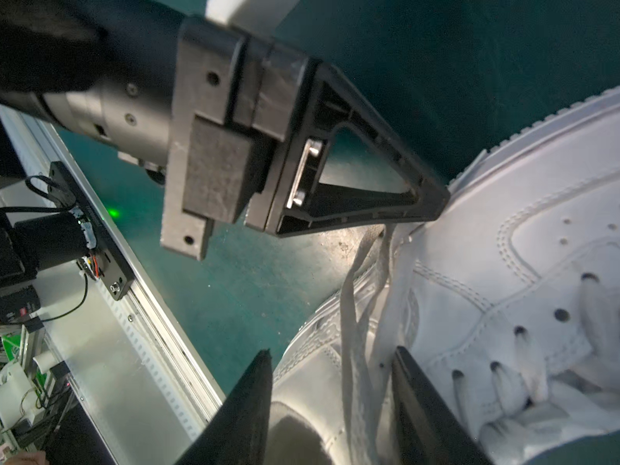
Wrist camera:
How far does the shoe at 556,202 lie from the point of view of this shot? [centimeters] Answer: About 9.2 cm.
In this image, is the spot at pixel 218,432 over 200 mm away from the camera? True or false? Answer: False.
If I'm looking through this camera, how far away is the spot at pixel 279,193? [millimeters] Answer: About 95 mm.
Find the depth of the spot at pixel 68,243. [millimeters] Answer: About 359 mm.
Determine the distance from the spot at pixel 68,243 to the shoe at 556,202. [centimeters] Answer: About 48.3 cm.
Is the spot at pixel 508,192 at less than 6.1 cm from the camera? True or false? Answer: False.
